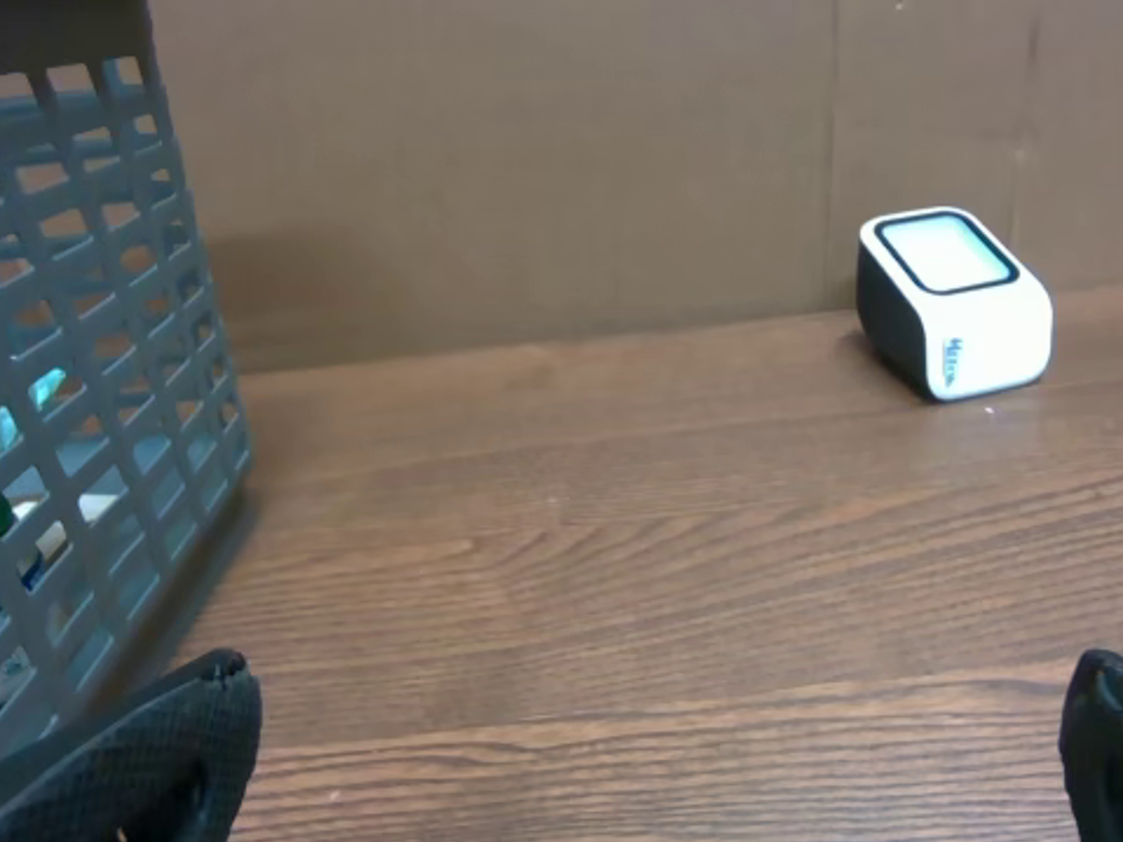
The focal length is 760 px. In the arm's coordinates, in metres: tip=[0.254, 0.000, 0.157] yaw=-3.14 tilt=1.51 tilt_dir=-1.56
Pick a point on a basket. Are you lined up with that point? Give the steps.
Basket: pixel (69, 418)
Spot straight below the gripper: below the image
Offset right in the image ≈ -0.210 m
Offset up in the image ≈ 0.168 m
Image right, in the arm's axes = (cos(yaw), sin(yaw)) = (cos(-3.14), sin(-3.14)) = (-1.000, -0.002)
Image up, in the arm's axes = (-sin(yaw), cos(yaw)) = (0.002, -1.000)
Move = offset right × image right + offset up × image up = -0.210 × (-1.000, -0.002) + 0.168 × (0.002, -1.000) = (0.210, -0.168) m
Goal = tip + move = (0.254, 0.000) + (0.210, -0.168) = (0.464, -0.168) m
Distance to move = √(0.210² + (-0.168)²) = 0.269 m
Lined up (within 0.02 m)? 0.269 ≥ 0.02, so no
